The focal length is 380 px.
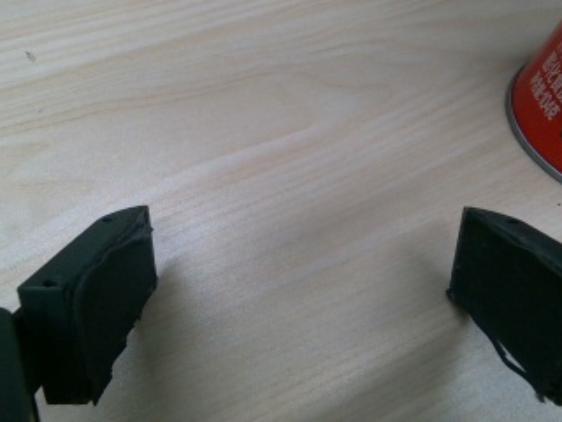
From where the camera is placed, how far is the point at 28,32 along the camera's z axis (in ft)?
0.490

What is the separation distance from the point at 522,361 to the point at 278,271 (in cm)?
5.7

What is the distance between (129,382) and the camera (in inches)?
3.55

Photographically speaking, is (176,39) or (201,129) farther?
(176,39)

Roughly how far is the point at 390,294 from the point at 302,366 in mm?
30

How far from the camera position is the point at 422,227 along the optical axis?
0.112m

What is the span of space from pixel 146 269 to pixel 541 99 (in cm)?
12.4

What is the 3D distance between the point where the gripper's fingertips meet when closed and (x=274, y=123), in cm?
4.1

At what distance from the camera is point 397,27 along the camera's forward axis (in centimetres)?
15.5

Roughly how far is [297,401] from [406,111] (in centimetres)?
9.9

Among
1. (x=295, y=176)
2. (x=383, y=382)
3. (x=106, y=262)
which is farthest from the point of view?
(x=295, y=176)

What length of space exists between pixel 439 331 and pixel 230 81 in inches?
4.15

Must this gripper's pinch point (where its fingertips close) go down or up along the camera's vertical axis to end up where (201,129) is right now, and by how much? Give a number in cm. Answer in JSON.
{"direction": "up", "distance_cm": 3.5}

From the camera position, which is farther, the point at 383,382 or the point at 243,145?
the point at 243,145

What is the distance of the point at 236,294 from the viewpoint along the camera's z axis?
0.101 meters

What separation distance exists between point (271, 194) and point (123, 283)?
0.055 m

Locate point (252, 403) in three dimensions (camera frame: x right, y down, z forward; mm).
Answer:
(-7, 45, 89)

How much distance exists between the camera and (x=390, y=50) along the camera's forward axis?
148 millimetres

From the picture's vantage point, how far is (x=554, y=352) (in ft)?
0.211

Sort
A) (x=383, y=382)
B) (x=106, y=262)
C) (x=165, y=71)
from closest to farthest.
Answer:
(x=106, y=262)
(x=383, y=382)
(x=165, y=71)

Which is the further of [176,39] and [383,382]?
[176,39]

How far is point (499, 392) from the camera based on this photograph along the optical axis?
9.1 centimetres

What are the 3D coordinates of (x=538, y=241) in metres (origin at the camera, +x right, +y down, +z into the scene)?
(0.048, 0.006, 0.072)

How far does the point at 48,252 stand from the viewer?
0.106 metres

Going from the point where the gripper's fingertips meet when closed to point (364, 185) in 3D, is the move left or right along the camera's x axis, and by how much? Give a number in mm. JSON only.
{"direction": "right", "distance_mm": 19}

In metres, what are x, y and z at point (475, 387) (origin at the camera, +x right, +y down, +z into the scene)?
(0.047, 0.042, 0.092)

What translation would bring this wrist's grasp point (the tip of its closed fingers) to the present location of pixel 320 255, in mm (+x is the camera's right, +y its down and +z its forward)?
(4, 5, -7)
